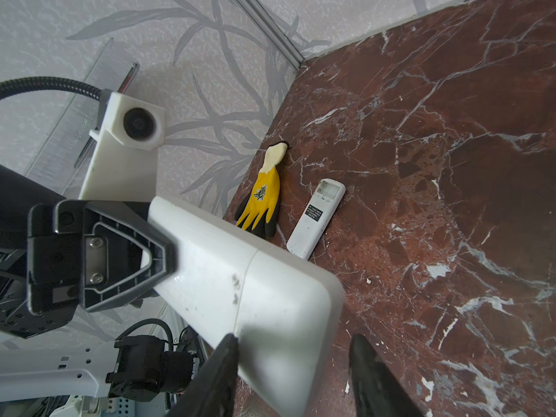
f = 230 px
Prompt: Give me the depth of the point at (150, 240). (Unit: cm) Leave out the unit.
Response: 12.9

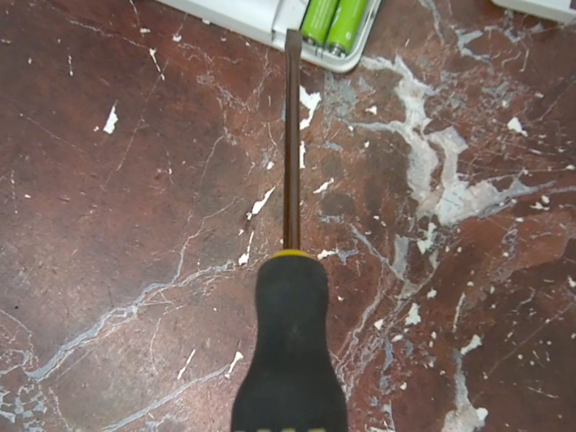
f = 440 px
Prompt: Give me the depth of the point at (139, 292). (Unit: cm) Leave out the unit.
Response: 19.6

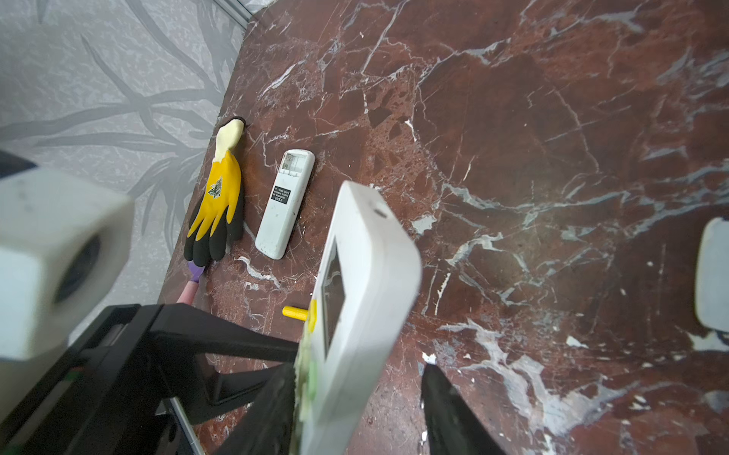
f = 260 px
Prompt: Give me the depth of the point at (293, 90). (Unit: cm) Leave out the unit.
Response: 40.4

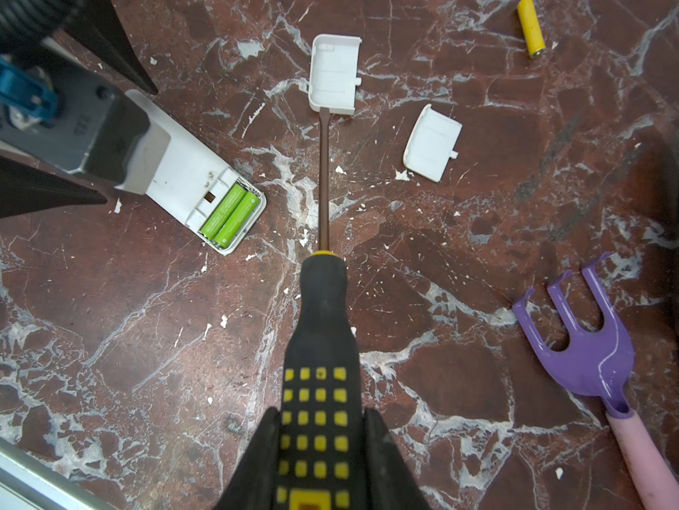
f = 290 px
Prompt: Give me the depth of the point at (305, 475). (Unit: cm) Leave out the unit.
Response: 6.3

